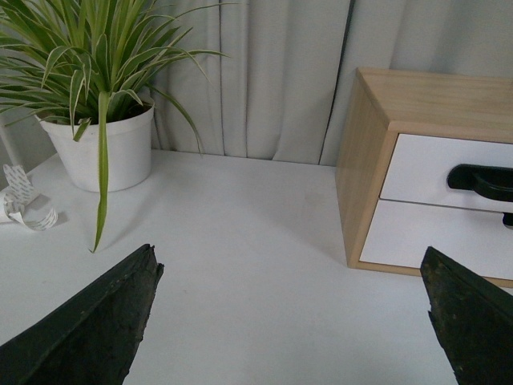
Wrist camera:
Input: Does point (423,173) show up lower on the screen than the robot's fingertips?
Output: No
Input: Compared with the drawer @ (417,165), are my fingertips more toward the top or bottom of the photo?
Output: Bottom
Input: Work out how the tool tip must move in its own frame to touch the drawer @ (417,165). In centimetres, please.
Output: 16cm right; 7cm down; 23cm forward
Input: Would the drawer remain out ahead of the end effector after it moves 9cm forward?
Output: Yes
